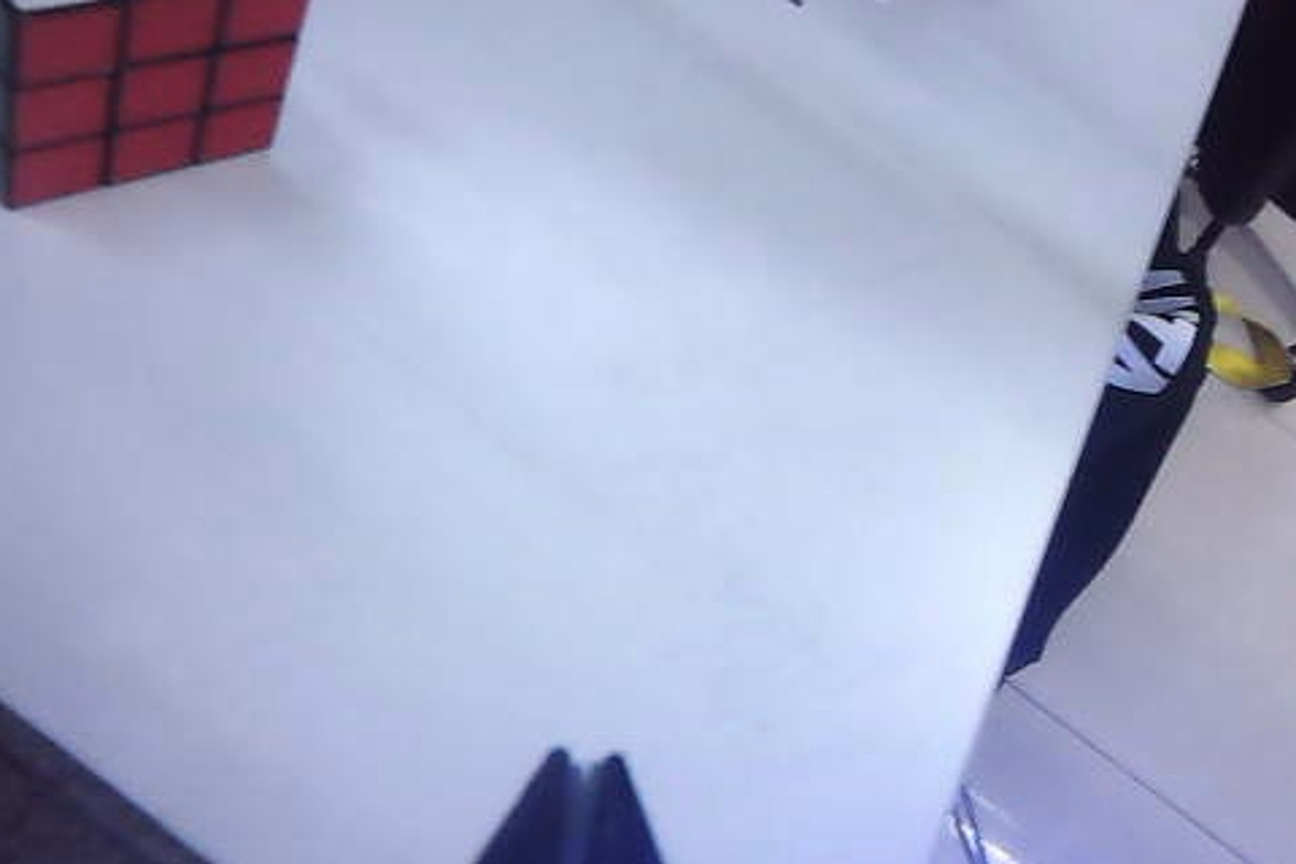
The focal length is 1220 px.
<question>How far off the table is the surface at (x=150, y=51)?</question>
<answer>It's 3.9 centimetres up.</answer>
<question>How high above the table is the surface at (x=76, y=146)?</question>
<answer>Its height is 1.6 centimetres.</answer>
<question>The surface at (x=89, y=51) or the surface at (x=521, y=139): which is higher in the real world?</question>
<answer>It's the surface at (x=89, y=51).</answer>
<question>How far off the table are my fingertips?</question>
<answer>I'd estimate 13.6 centimetres.</answer>
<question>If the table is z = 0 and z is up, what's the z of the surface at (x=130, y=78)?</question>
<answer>Its height is 3.2 centimetres.</answer>
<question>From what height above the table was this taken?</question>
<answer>The camera is at 22.9 centimetres.</answer>
